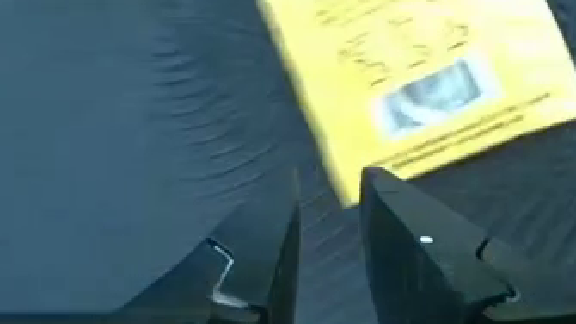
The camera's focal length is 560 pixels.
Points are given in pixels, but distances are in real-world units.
From the spot at pixel (x=62, y=11) to the spot at pixel (x=480, y=35) it is 0.14 m.
From where the picture was taken, the yellow tea packet at pixel (x=425, y=88) is about 0.14 m away.
The distance from the camera to the spot at pixel (x=43, y=38) is 0.20 m.
The spot at pixel (x=88, y=78) is at a depth of 0.19 m.
The depth of the spot at pixel (x=183, y=19) is 0.18 m.
